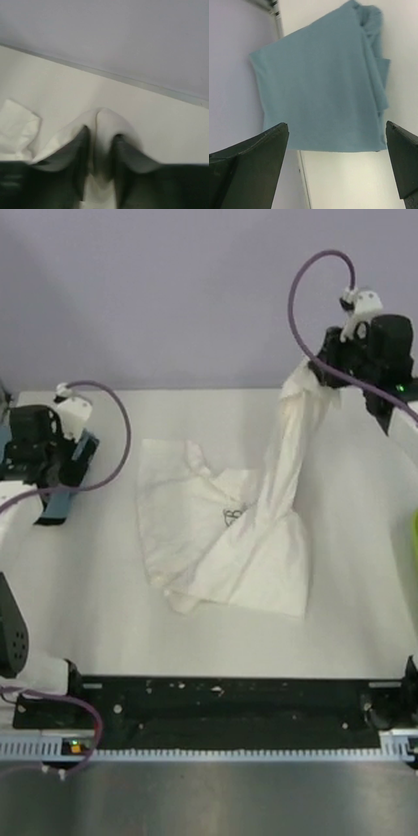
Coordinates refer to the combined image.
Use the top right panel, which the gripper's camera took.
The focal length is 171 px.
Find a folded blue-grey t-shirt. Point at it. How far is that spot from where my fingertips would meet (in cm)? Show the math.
Where the fingertips would meet: pixel (336, 126), depth ≈ 14.9 cm
Folded blue-grey t-shirt: pixel (319, 83), depth ≈ 29.7 cm
Ahead = object depth - fingertip depth = 29.7 - 14.9 = 14.8 cm
Right of the fingertips ≈ -2.7 cm
Down from the fingertips ≈ -5.7 cm
Distance = √(ahead² + right² + down²) = √(14.8² + (-2.7)² + (-5.7)²) = 16.1 cm
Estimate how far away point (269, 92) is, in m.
0.357
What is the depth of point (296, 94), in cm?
32.3
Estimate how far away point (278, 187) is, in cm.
37.5
